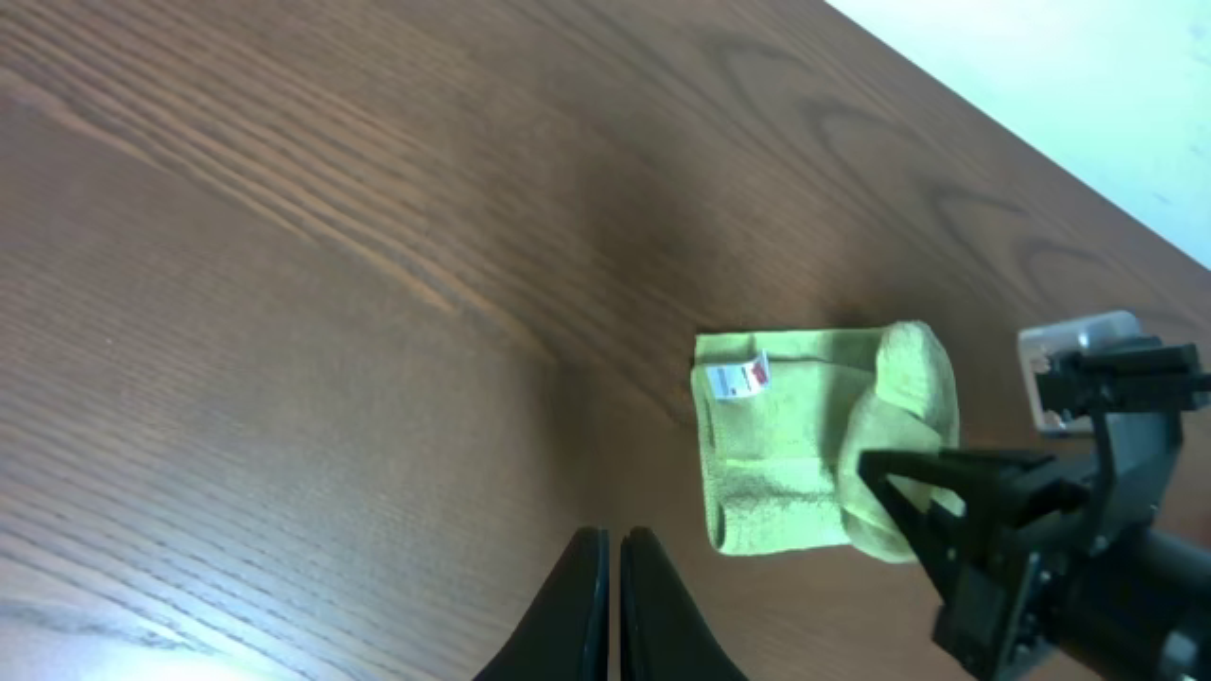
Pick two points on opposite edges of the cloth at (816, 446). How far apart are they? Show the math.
Real size ≈ 12.9 cm
Endpoints: (701, 454), (956, 438)
Apparent size = √((956 - 701)² + (454 - 438)²) = 256 px
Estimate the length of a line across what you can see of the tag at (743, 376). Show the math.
Real size ≈ 3.6 cm
Endpoints: (711, 385), (768, 370)
Apparent size = √((768 - 711)² + (385 - 370)²) = 59 px
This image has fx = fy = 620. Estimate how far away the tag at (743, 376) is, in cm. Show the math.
Depth = focal length × real size / apparent size = 620 × 3.6 / 59 = 37.8 cm
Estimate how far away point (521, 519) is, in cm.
31.4
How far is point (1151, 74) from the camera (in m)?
0.442
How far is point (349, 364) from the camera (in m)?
0.303
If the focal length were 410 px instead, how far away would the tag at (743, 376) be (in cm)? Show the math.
Depth = focal length × real size / apparent size = 410 × 3.6 / 59 = 25.0 cm
